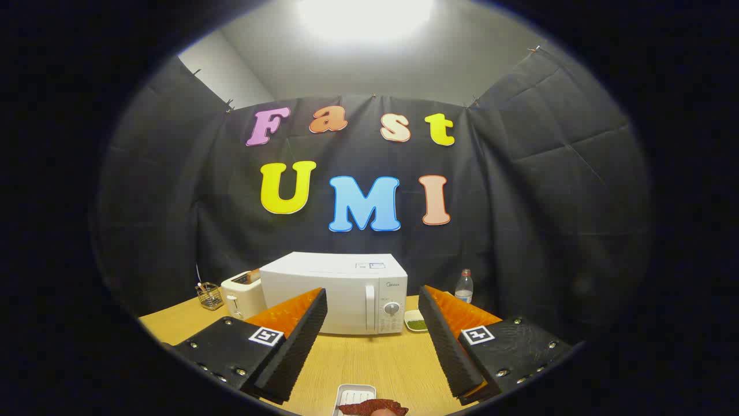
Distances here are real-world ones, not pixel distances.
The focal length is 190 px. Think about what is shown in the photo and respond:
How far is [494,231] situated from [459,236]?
19.1 cm

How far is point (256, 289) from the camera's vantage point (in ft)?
1.52

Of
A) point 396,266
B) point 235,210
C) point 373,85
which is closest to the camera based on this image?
point 396,266

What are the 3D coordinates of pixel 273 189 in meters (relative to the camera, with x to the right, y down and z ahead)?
(-0.517, -0.151, 0.862)

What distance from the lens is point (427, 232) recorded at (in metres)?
0.90

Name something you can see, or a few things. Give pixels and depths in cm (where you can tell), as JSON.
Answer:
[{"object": "white toaster", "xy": [241, 294], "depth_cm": 40.6}, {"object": "white tray", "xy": [353, 397]}, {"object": "small white dish", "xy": [415, 320], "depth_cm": 50.6}, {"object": "clear water bottle", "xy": [464, 287]}, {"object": "wooden table", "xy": [358, 364]}, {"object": "small wire basket", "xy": [210, 295]}]

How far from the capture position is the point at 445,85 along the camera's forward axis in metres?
1.03

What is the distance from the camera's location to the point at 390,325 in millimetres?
429

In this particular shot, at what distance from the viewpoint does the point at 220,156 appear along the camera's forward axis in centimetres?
81.4

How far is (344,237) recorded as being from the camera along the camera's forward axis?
34.54 inches

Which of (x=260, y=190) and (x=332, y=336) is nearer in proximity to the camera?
(x=332, y=336)

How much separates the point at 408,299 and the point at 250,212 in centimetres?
88.5

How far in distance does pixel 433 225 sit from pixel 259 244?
2.891 feet

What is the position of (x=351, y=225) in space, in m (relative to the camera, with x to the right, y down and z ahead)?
(-0.109, 0.054, 0.884)

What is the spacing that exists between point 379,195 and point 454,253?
51.0 centimetres

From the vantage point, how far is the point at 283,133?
91.2 centimetres

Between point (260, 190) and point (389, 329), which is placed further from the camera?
point (260, 190)

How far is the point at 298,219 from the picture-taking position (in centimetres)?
86.3
